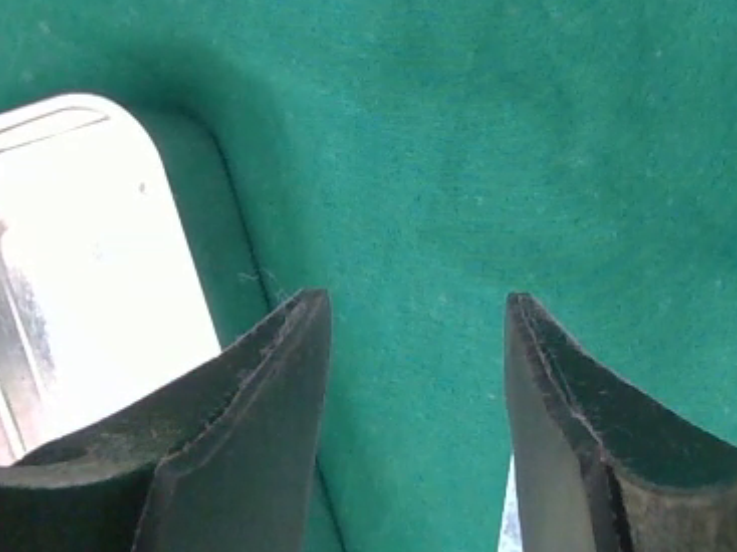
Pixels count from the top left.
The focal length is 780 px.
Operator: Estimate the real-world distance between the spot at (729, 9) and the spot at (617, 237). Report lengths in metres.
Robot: Straight line: 0.075 metres.
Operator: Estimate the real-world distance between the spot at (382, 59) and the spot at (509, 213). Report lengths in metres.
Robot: Straight line: 0.065 metres.
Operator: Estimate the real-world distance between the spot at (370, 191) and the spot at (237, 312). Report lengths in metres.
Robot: Straight line: 0.061 metres.
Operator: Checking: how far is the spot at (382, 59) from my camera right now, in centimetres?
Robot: About 25.1 centimetres.
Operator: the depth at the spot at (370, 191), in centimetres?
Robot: I'd estimate 26.6 centimetres.
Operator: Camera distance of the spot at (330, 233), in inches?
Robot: Maybe 10.9 inches.
